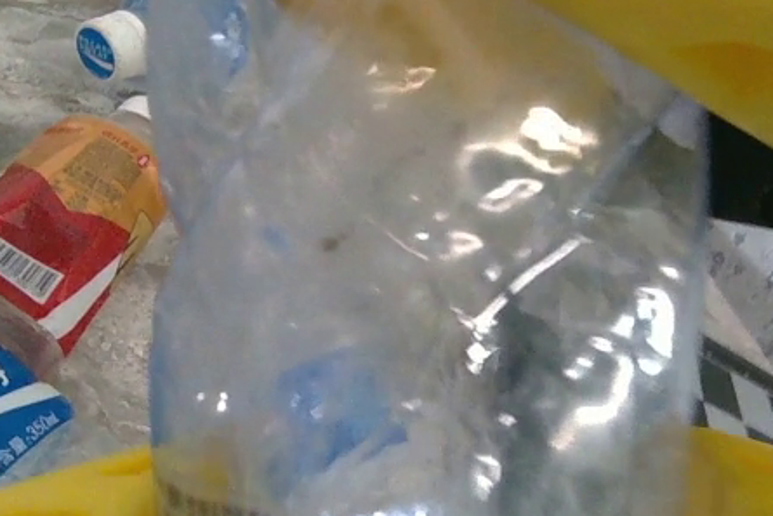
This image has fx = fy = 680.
how far the red-labelled bottle located at (40, 230) from gripper fingers
A. 10.9 inches
B. 15.9 inches
C. 5.1 inches
D. 7.4 inches

D

